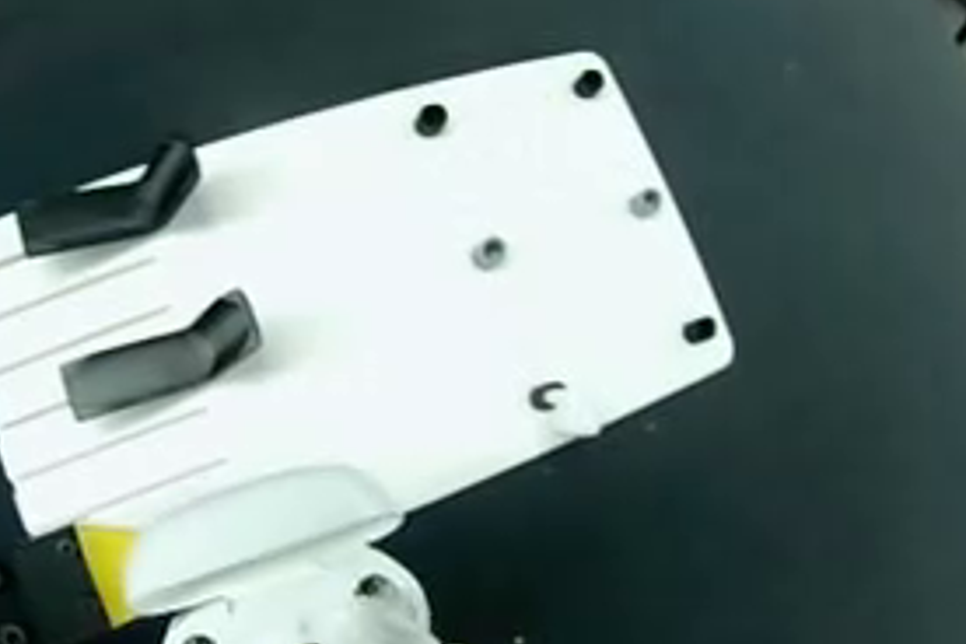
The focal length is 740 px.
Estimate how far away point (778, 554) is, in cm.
30.8
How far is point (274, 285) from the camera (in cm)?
27.1
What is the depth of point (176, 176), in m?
0.24
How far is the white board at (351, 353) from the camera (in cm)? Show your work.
Physical size ≈ 15.7 cm
Endpoints: (281, 123), (399, 508)
Size in pixels = √((399 - 281)² + (508 - 123)²) = 403 px
Depth = focal length · physical size / size in pixels = 740 · 15.7 / 403 = 28.8 cm
